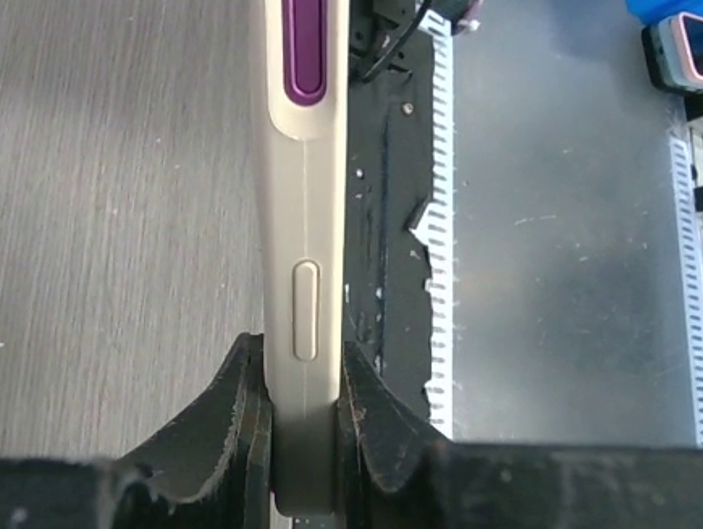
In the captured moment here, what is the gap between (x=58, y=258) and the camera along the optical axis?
0.32 m

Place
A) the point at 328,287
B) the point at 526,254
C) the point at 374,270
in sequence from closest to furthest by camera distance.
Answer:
the point at 328,287 < the point at 374,270 < the point at 526,254

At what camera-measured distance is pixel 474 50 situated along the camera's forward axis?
559mm

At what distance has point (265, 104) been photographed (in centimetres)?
8.1

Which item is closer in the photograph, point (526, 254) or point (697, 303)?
point (526, 254)

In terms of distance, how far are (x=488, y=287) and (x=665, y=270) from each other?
0.886ft

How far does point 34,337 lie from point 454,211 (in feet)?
1.04

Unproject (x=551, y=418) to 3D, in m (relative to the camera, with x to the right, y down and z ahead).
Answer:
(0.163, 0.125, 0.524)

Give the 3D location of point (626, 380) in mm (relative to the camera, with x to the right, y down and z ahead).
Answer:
(252, 107, 594)

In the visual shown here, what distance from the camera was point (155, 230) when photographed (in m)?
0.36

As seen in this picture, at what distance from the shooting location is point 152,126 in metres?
0.37

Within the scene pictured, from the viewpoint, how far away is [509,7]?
1.977ft

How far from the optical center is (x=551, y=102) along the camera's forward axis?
0.61 m

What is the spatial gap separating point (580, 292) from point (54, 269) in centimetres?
44.3

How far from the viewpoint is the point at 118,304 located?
33.7 centimetres

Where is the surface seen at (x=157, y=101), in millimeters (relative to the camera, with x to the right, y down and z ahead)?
(-116, -97, 373)

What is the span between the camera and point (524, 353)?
1.703 ft

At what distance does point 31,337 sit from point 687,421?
0.61 meters

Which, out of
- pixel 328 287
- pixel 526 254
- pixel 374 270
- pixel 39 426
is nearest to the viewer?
pixel 328 287

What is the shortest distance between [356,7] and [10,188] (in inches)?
10.96

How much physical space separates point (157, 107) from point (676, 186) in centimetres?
58.7

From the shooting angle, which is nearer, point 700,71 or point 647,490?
point 647,490
